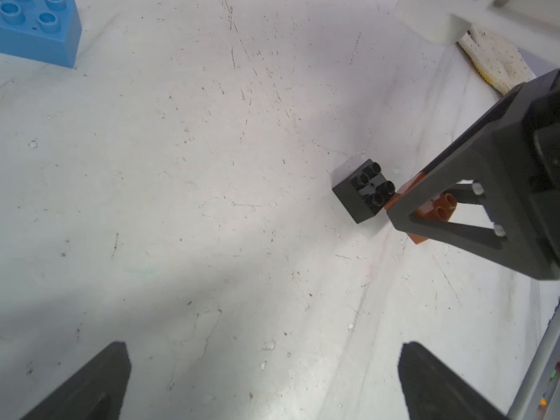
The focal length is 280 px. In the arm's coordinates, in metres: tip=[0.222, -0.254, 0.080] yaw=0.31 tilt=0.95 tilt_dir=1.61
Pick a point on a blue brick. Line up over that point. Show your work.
Blue brick: pixel (5, 16)
Spot straight below the gripper: (227, 350)
Gap right in the picture ≈ -0.131 m
Gap up in the picture ≈ 0.145 m
Picture right, in the arm's axes = (cos(yaw), sin(yaw)) = (cos(0.31), sin(0.31)) = (0.952, 0.305)
Picture up, in the arm's axes = (-sin(yaw), cos(yaw)) = (-0.305, 0.952)
Move = gap right × picture right + gap up × picture up = -0.131 × (0.952, 0.305) + 0.145 × (-0.305, 0.952) = (-0.169, 0.098) m
Goal = tip + move = (0.222, -0.254) + (-0.169, 0.098) = (0.053, -0.156) m
Distance to move = √((-0.169)² + 0.098²) = 0.195 m
Lined up to begin with (within 0.02 m)? 0.195 ≥ 0.02, so no
